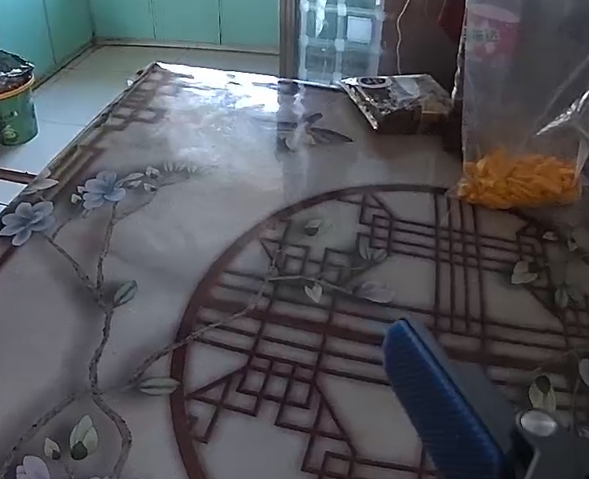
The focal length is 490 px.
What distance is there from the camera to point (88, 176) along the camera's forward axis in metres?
0.503

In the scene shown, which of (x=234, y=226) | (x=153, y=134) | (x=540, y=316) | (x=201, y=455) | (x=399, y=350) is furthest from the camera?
(x=153, y=134)

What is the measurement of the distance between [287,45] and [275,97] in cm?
56.9

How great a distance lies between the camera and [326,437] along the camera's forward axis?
1.034 ft

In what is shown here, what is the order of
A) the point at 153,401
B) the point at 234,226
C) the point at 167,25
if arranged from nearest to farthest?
the point at 153,401, the point at 234,226, the point at 167,25

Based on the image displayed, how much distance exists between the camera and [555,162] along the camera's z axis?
48.1 centimetres

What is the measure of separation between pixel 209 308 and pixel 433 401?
30.7cm

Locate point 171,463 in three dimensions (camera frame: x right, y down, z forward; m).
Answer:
(-0.072, 0.147, 0.289)

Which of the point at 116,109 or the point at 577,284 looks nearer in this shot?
the point at 577,284

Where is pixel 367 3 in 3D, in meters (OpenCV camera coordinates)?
(0.195, -0.549, 1.073)

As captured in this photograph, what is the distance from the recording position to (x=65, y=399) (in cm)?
31.0

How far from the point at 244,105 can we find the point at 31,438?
1.605ft

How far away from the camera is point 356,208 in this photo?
494 mm

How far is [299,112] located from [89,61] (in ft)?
7.737

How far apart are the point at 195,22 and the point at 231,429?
2648mm

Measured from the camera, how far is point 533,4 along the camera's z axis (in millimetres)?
426

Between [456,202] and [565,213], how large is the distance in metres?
0.143

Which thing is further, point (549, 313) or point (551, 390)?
point (549, 313)

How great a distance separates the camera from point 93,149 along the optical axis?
0.542 m

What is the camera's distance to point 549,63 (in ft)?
1.469

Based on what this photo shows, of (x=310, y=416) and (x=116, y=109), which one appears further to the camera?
(x=116, y=109)

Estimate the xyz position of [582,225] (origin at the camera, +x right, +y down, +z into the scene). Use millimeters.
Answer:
(335, -5, 497)

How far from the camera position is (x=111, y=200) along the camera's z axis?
47.8cm
